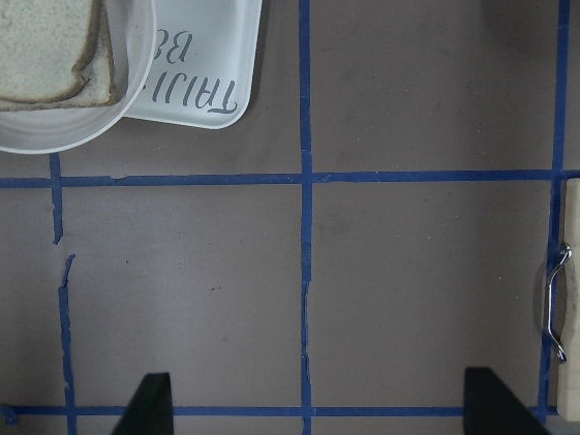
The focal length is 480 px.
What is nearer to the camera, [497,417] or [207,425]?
[497,417]

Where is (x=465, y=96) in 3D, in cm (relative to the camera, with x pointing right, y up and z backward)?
(16.3, 11.3, -44.9)

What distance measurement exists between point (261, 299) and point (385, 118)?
212 millimetres

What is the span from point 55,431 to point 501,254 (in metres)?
0.486

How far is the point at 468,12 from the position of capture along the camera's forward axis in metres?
0.438

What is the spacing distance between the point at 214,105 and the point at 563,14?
0.330 metres

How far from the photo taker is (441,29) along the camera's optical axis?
1.444ft

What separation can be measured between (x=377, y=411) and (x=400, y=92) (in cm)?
31.7

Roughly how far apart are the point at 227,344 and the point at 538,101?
1.236 feet

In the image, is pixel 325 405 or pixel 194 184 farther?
pixel 325 405

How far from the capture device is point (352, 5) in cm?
43.8

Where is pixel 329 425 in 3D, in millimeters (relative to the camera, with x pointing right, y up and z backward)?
(40, -212, -496)

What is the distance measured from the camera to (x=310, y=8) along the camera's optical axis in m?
0.439

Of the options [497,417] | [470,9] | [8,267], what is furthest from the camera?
[8,267]

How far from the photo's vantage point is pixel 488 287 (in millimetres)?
474

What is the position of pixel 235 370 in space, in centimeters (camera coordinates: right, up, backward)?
(-5.5, -15.5, -48.8)

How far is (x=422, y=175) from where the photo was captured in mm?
459

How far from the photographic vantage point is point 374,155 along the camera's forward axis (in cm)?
45.7

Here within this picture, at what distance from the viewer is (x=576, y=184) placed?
447 millimetres

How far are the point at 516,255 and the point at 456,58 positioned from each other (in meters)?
0.196

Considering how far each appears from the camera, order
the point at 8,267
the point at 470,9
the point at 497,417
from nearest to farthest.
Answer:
the point at 497,417
the point at 470,9
the point at 8,267

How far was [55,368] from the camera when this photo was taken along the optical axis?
485 mm

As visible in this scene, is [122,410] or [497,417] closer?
[497,417]
